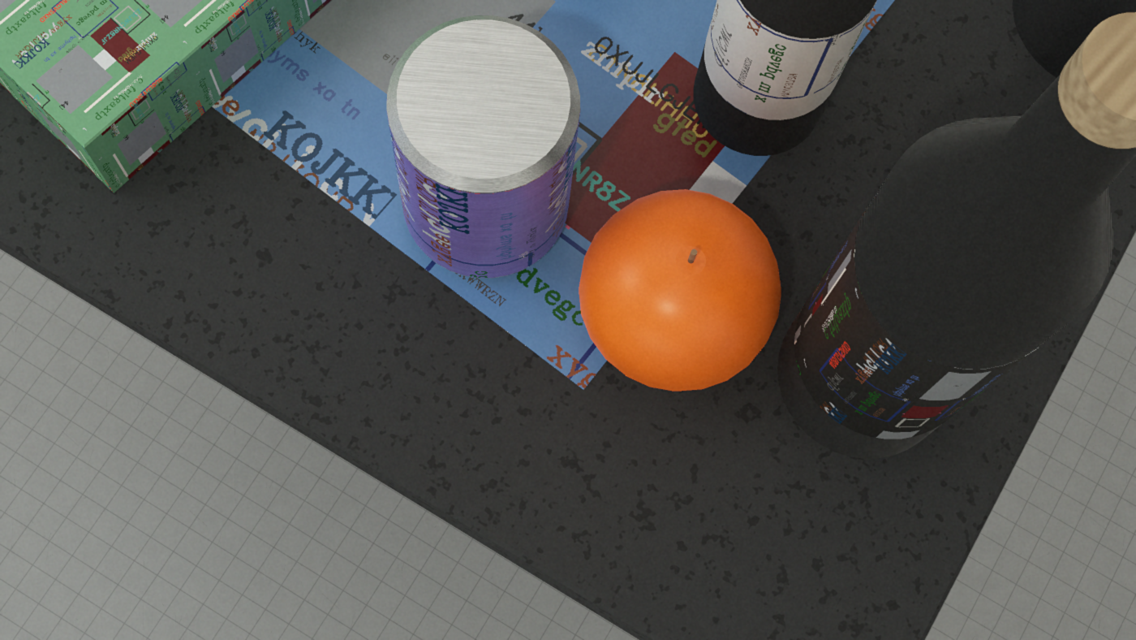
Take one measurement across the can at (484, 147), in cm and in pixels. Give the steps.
Physical span ≈ 6.9 cm
Endpoints: (393, 147), (575, 147)
Span in the image = 575 − 393 = 182 px
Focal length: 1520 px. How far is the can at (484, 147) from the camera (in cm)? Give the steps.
Depth = focal length × physical span / span in the image = 1520 × 6.9 / 182 = 57.6 cm
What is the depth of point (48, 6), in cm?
64.4
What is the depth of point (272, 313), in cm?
66.3
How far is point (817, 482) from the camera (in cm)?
65.3
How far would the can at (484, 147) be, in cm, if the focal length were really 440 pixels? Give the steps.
Depth = focal length × physical span / span in the image = 440 × 6.9 / 182 = 16.7 cm
